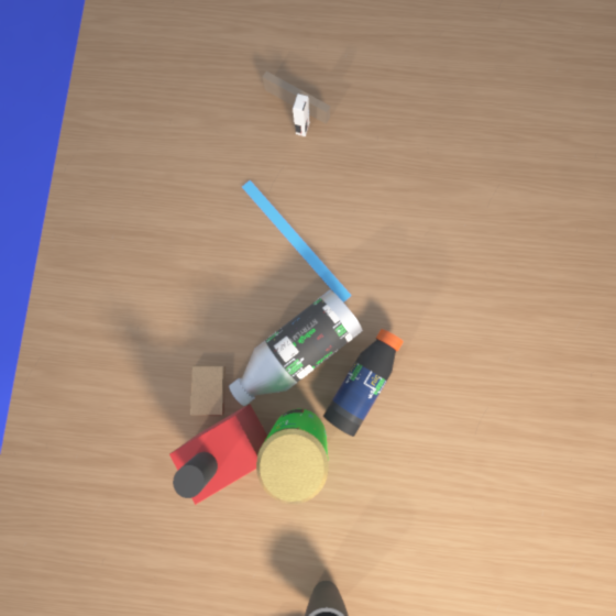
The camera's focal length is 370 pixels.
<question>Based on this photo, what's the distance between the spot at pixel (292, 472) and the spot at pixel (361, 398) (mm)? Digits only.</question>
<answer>120</answer>
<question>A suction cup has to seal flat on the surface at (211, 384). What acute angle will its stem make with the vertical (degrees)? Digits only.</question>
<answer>0</answer>
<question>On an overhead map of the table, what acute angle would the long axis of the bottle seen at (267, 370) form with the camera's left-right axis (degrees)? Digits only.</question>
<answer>38</answer>
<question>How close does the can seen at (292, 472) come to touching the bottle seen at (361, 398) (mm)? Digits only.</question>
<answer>7</answer>
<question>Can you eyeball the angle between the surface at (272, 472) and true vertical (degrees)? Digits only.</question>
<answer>90</answer>
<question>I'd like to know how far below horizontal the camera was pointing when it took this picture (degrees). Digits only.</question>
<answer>83</answer>
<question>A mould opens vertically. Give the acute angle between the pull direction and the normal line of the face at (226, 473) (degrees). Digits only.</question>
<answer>0</answer>
